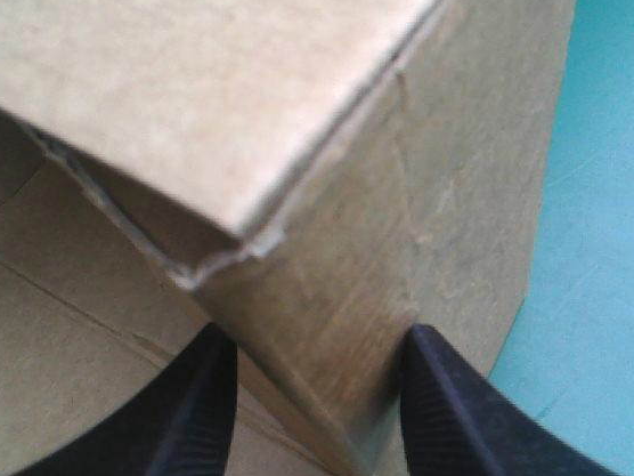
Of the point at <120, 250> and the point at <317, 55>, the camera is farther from the point at <120, 250>.
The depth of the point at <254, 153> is 0.061 m.
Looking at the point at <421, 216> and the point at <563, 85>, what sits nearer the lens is the point at <421, 216>.
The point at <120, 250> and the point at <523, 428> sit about 0.261 m from each other.
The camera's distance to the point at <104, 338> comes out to 0.279 m.
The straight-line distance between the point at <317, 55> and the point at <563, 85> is 0.258 m.
